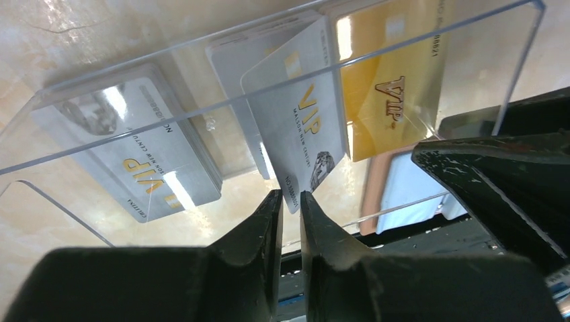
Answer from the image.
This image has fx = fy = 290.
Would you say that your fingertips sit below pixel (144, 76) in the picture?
yes

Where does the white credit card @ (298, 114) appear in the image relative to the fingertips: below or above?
above

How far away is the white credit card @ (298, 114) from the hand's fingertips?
1.8 inches

